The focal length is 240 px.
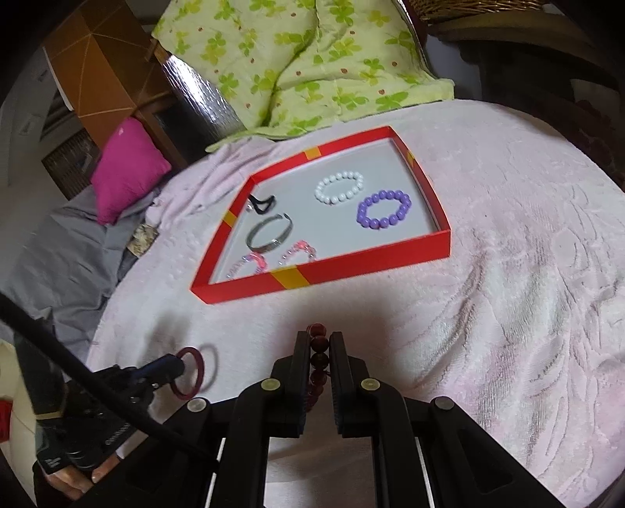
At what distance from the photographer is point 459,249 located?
0.18 metres

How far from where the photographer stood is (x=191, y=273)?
34.2 cm

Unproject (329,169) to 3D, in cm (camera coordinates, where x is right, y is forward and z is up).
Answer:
(2.0, 33.7, 15.9)

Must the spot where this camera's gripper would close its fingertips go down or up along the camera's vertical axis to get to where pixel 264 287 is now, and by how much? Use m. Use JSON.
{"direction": "up", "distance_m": 0.026}

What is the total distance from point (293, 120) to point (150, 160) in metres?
0.53

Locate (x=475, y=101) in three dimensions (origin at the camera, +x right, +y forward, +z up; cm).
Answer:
(38.6, 37.1, 42.4)

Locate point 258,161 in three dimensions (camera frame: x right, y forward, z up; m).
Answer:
(-0.148, 0.546, 0.287)

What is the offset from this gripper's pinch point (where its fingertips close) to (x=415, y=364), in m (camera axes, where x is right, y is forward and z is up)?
(0.063, 0.009, -0.021)

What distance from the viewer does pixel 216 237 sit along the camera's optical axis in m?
0.30

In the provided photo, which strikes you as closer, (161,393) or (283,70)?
(161,393)

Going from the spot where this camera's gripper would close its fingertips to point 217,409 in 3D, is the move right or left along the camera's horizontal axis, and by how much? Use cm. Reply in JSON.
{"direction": "left", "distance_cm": 3.5}

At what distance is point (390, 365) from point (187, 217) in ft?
2.10

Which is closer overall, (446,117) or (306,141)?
(446,117)

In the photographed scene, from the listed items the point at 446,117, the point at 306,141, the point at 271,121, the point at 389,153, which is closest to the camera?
the point at 389,153

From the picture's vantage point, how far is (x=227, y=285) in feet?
0.74

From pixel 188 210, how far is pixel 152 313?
1.202 ft

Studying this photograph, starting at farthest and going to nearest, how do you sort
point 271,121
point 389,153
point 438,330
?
1. point 271,121
2. point 389,153
3. point 438,330

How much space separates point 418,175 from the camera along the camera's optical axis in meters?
0.23

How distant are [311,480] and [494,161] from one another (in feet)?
1.25

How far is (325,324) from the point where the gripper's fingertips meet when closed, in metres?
0.06

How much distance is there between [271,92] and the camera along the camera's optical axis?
2.155ft

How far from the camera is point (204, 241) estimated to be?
15.26 inches

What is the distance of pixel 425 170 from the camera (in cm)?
25.8

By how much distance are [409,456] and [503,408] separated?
0.345ft

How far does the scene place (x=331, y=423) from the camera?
0.14m

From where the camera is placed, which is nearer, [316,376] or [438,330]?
[316,376]

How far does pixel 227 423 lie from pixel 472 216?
24.4 centimetres
